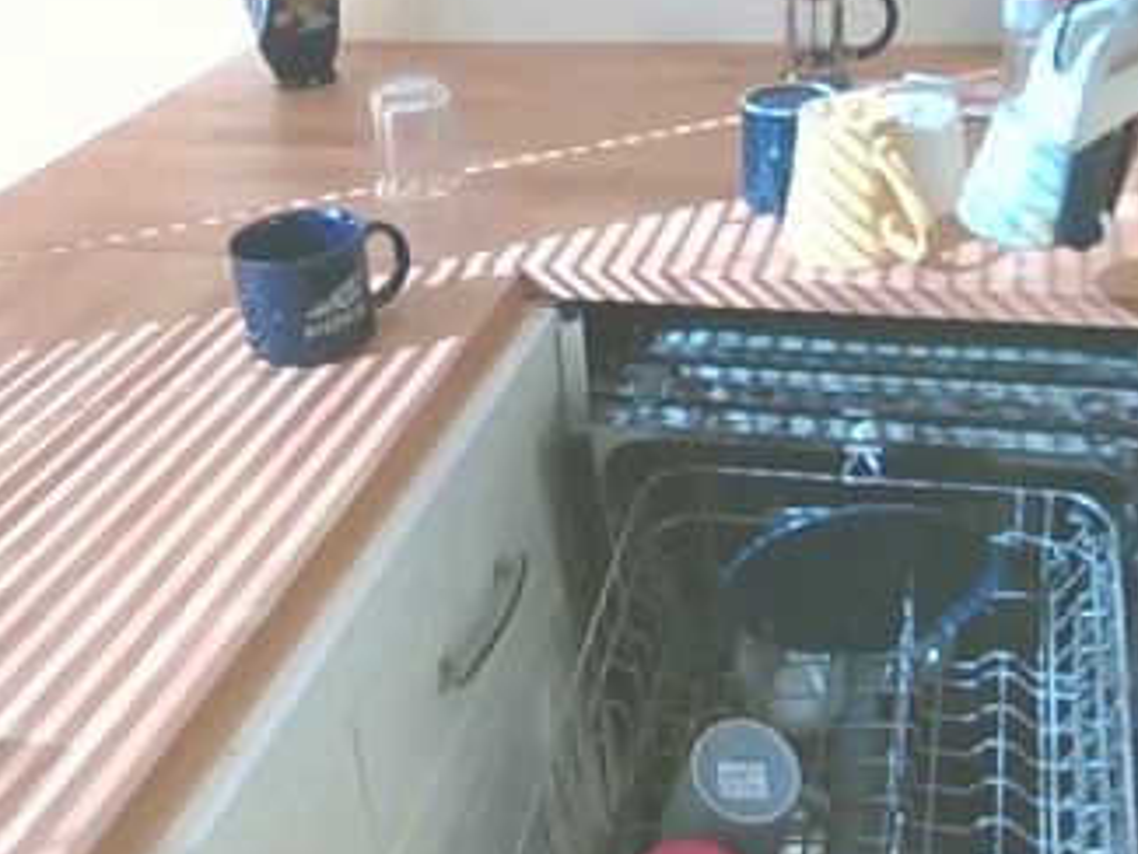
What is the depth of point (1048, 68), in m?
0.80
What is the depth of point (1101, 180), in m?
0.89
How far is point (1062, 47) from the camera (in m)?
0.79
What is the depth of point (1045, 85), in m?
0.80
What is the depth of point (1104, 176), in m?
0.89
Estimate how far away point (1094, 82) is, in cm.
79.8
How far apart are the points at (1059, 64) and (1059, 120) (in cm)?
3.3
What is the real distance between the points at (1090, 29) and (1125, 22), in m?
0.03
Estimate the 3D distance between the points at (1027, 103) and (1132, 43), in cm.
7.6
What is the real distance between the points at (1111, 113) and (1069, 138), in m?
0.05
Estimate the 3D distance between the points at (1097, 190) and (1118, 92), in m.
0.09
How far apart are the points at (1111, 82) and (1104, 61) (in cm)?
2.4
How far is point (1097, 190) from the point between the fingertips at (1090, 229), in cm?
3.9
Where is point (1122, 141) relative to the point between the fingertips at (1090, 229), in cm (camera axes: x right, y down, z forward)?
0.4, -5.5, -4.6
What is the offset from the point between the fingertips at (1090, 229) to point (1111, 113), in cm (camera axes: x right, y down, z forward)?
-2.0, -6.9, -9.3
